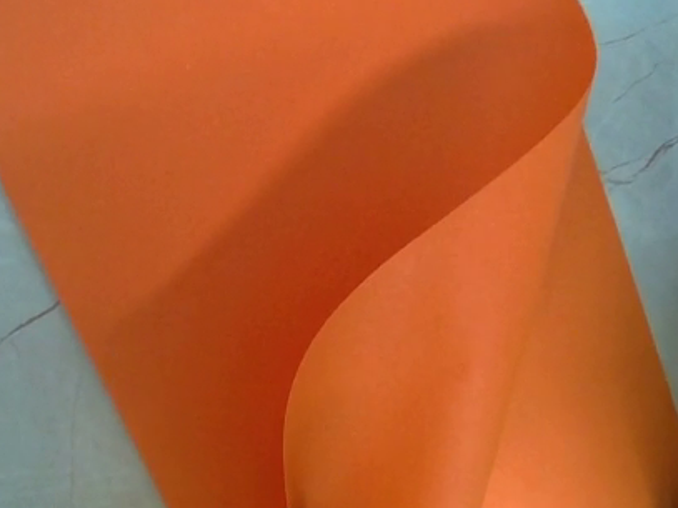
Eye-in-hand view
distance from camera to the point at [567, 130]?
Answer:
The point at [567, 130] sits about 123mm away.
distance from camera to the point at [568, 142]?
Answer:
The point at [568, 142] sits about 123mm away.
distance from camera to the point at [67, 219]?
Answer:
The point at [67, 219] sits about 91mm away.
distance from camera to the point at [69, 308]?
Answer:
The point at [69, 308] sits about 91mm away.
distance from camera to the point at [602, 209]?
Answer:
The point at [602, 209] sits about 126mm away.
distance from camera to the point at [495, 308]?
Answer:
The point at [495, 308] sits about 111mm away.
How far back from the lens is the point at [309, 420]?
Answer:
I'd estimate 101mm.
